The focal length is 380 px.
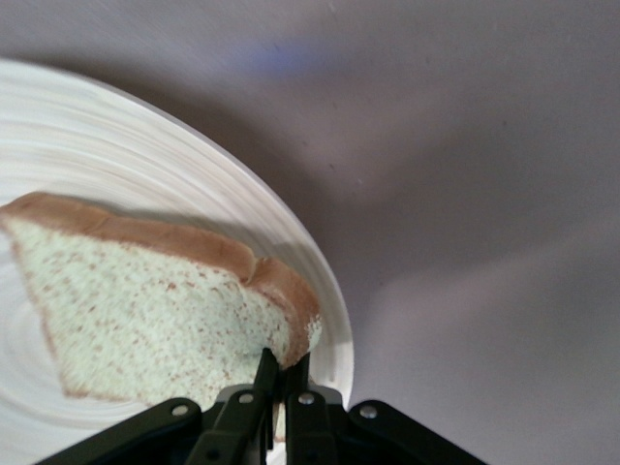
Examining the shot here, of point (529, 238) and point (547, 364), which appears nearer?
point (529, 238)

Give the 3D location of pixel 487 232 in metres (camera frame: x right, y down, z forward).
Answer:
(0.099, -0.001, 0.210)

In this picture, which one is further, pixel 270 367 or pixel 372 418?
pixel 270 367

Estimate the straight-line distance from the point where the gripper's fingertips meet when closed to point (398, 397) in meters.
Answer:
0.132

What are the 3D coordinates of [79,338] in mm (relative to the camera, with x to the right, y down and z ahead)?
(-104, 47, 167)

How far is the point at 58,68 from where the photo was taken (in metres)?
0.162

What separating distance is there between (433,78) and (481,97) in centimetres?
2.6

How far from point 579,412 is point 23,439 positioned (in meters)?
0.386

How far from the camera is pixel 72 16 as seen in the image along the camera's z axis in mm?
155

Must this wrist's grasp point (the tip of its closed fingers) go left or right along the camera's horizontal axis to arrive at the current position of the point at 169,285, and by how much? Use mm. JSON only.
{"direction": "left", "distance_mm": 44}

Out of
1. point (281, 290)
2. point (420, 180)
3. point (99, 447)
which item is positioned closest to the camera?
point (99, 447)

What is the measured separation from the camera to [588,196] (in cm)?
20.5

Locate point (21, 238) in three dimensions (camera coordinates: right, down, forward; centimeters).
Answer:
(-11.4, 0.2, 14.6)

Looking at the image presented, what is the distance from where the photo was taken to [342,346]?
0.183 meters

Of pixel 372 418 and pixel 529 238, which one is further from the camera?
pixel 529 238

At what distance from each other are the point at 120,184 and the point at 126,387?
0.312 ft

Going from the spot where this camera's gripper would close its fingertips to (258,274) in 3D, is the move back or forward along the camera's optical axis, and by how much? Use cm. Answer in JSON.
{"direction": "back", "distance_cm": 2.7}

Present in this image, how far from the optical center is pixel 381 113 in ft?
0.589

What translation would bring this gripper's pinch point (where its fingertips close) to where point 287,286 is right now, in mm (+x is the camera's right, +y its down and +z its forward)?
(2, -41, -31)

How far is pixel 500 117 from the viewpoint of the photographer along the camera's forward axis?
18.4 cm

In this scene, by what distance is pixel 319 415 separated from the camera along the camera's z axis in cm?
10.9

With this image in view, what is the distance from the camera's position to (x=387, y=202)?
19.9 cm

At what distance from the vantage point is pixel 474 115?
0.183 meters

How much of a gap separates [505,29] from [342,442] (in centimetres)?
18.2

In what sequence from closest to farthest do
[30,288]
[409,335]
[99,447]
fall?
[99,447], [30,288], [409,335]

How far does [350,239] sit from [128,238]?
0.367 ft

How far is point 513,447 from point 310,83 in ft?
1.017
